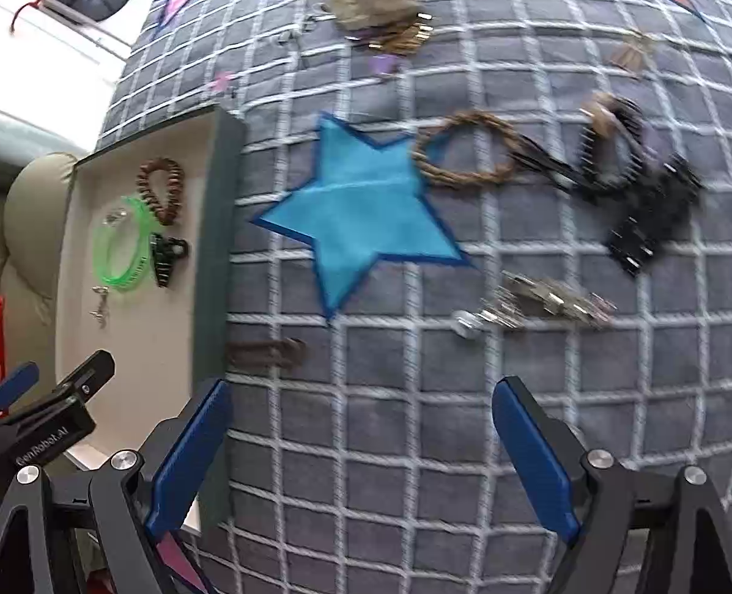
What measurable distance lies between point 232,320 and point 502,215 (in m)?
0.179

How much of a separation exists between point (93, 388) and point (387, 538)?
197 mm

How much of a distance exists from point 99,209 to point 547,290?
0.387m

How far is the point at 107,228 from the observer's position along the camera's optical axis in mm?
278

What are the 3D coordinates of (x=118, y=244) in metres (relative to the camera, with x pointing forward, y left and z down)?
(0.281, 0.220, -0.045)

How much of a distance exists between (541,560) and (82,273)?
449 millimetres

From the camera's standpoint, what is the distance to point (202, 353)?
21.3cm

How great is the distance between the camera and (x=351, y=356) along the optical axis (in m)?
0.210

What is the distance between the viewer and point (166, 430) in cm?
8.3

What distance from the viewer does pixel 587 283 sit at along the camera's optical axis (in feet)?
0.568

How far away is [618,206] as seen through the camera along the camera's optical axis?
16.9 cm

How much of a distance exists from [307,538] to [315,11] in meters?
0.396

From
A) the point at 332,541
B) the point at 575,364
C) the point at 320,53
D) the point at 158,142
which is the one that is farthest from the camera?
the point at 158,142

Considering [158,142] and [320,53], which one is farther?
[158,142]

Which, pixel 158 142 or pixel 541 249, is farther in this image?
pixel 158 142

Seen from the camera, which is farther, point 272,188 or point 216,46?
point 216,46

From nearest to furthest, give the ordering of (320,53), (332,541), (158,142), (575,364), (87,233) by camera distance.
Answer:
(575,364) → (332,541) → (320,53) → (158,142) → (87,233)

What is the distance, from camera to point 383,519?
0.196m

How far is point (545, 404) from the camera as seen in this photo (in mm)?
175

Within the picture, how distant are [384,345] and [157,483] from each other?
0.492 ft

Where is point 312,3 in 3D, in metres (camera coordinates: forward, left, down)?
(0.246, 0.045, -0.249)

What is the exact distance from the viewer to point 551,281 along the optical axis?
0.590 feet

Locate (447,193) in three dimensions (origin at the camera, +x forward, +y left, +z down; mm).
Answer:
(200, -46, -57)
